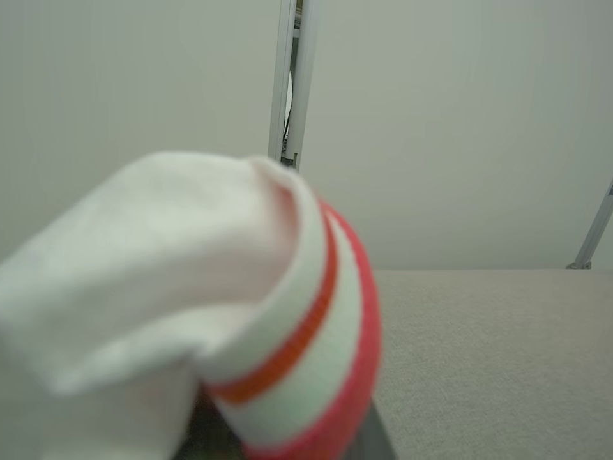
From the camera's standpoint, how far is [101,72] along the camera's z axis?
0.542 m

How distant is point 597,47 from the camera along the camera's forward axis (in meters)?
0.798

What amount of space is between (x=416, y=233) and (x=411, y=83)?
39.2 centimetres

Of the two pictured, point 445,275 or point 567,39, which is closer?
point 445,275

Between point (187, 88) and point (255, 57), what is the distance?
148 mm

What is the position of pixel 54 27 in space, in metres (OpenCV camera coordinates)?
(-0.440, -0.356, 0.494)

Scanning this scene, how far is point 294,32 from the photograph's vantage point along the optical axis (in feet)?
2.035

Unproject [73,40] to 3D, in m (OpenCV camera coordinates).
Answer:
(-0.415, -0.338, 0.510)

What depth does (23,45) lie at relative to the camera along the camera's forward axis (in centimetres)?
49.0

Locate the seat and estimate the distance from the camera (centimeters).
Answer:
(518, 358), 35.5 centimeters

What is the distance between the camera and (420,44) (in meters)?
0.683

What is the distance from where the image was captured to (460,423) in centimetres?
27.4

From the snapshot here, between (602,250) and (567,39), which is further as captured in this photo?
(602,250)

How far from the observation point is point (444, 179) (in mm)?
844

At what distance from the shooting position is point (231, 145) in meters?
0.663

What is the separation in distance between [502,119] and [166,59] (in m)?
0.805

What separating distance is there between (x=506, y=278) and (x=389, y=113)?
42.4cm

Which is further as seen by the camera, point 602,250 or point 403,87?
point 602,250
